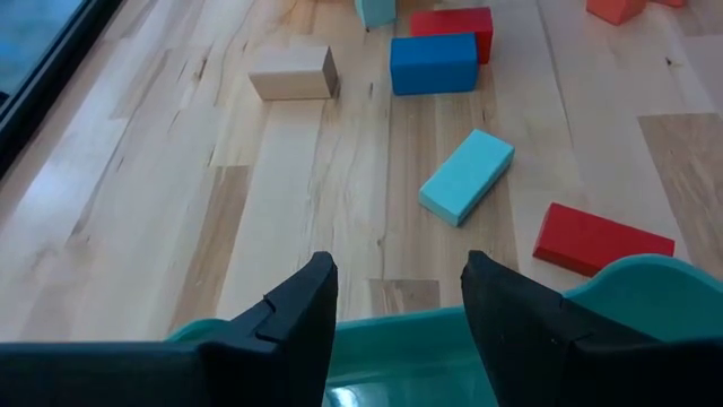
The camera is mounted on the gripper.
**As a diptych made by cutting this image in two, which panel omits the red bar at (598, 240), left or right?**
Left

**If this image were projected onto a thin screen and watched from behind the screen, would the pale wooden block at (293, 74) appear to the left or right of the teal bar at (465, 175)?**
Right

**If the photo were rotated 90 degrees clockwise, which would be further left: the pale wooden block at (293, 74) or the teal bar at (465, 175)?**
The teal bar

**If the red bar at (598, 240) stays put and the blue block at (435, 62) is nudged sideways toward it, is the blue block at (435, 62) nudged right or left?**
Right

**To widen the gap between the pale wooden block at (293, 74) and the teal bar at (465, 175) by moving only the pale wooden block at (293, 74), should it be shoved right or left in the image?**
Left

**Treating the image as a 2D array with row 0 at the bottom, is the blue block at (435, 62) in a lower-numbered row than the red bar at (598, 240)?**
No

